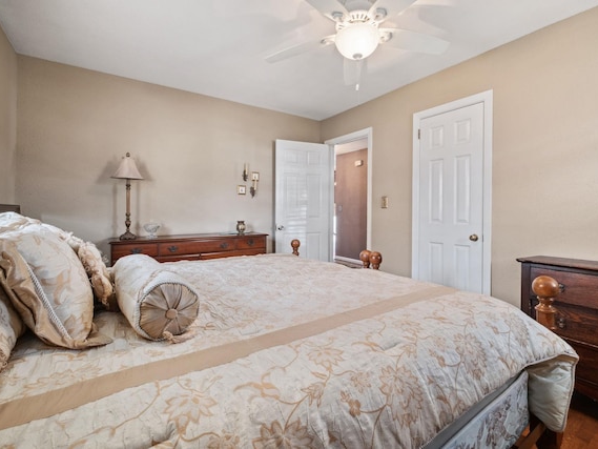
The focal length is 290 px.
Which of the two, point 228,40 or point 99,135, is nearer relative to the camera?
point 228,40

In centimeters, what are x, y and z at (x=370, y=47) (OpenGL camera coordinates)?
(47, 116, -191)

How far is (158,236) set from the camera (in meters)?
3.46

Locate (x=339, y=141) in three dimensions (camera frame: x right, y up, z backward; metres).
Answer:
(0.62, 1.24, -4.34)

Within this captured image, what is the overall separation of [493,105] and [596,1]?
84cm

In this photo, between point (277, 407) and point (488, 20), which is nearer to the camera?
point (277, 407)

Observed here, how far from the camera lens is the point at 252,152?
4.09 meters

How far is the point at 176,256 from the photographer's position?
313cm

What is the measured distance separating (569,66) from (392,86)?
1.60 metres

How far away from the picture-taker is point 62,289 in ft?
2.84

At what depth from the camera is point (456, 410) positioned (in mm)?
852

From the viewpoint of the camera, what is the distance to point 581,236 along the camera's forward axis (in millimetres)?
2052

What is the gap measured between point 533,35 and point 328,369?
3.06 meters

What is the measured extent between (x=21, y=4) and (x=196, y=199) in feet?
6.90

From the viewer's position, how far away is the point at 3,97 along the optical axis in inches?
98.8

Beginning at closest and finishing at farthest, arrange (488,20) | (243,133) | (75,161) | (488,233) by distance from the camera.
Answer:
(488,20) < (488,233) < (75,161) < (243,133)

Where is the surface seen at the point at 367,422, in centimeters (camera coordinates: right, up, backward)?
(16, -47, -70)

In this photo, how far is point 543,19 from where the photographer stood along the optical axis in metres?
2.15

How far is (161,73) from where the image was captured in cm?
314

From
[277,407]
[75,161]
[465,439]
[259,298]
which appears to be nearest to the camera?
[277,407]

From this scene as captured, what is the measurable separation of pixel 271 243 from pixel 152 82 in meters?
2.43

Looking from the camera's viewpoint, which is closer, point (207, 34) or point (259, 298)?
point (259, 298)

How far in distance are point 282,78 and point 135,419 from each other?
3301 millimetres
